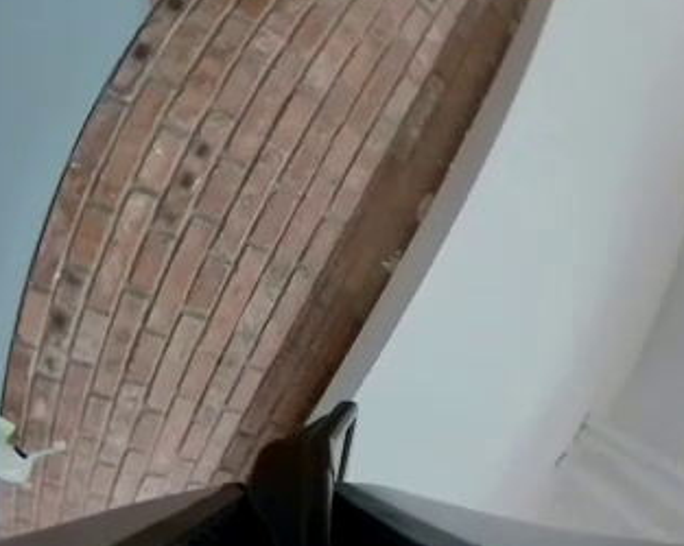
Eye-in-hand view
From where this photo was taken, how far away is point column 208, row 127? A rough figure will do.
55 centimeters
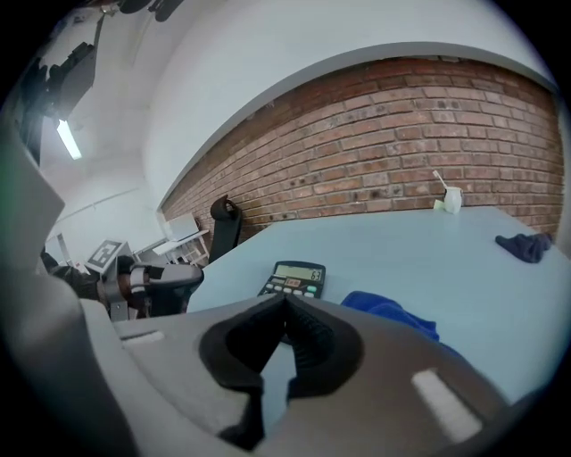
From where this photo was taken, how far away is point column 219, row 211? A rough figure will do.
89 centimeters
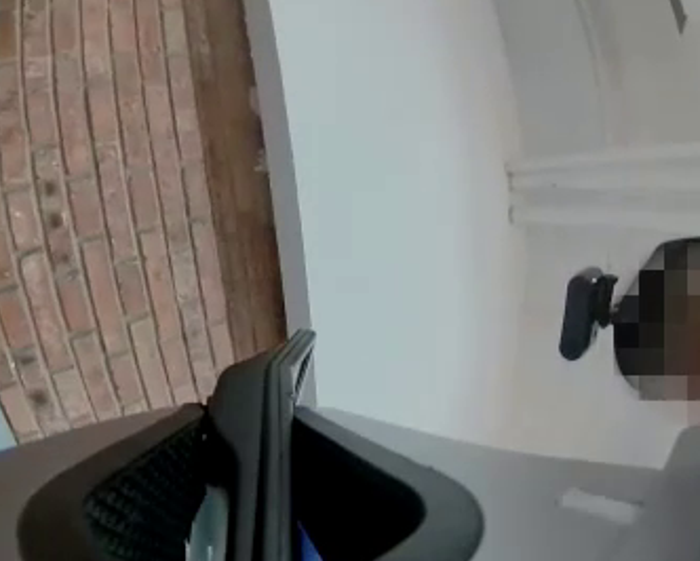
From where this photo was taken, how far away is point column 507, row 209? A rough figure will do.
156 centimeters
